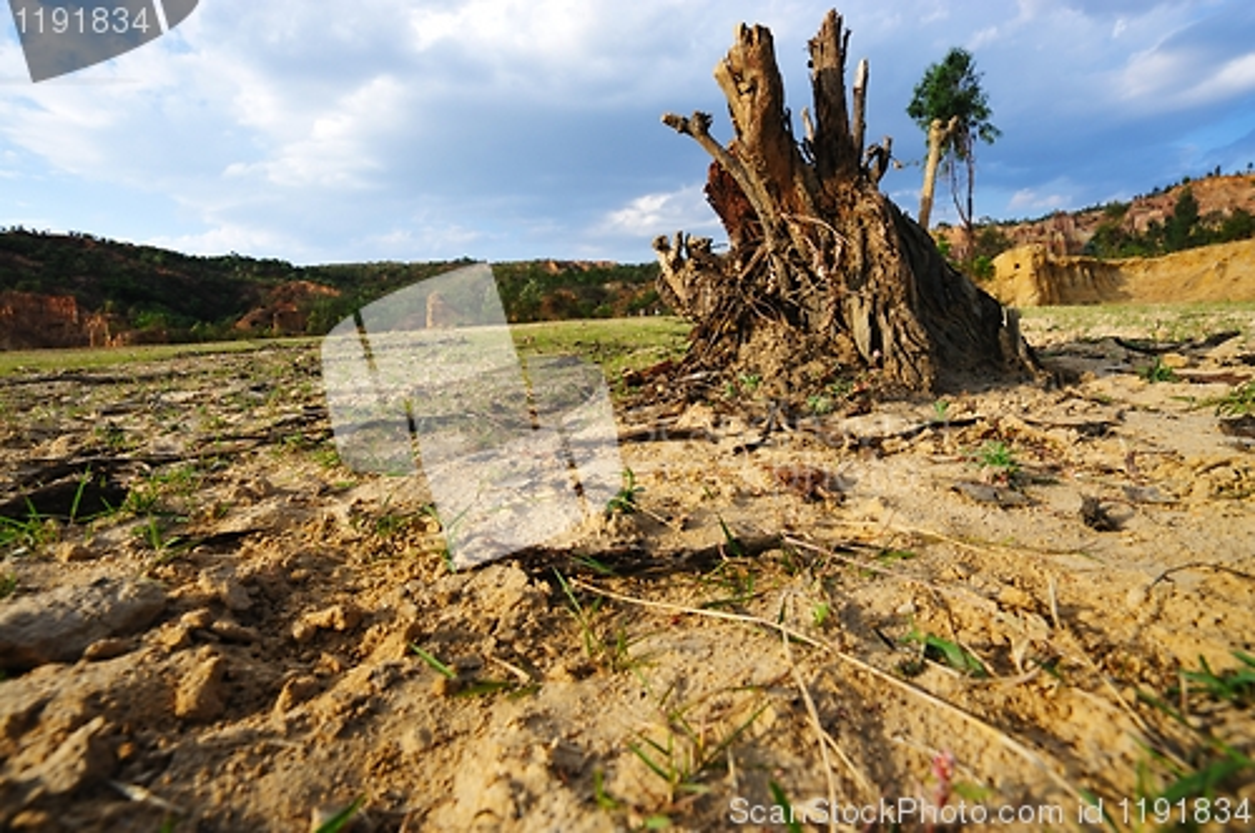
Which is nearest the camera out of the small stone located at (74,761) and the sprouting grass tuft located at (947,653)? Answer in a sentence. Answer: Of the small stone located at (74,761) and the sprouting grass tuft located at (947,653), the camera is closer to the small stone.
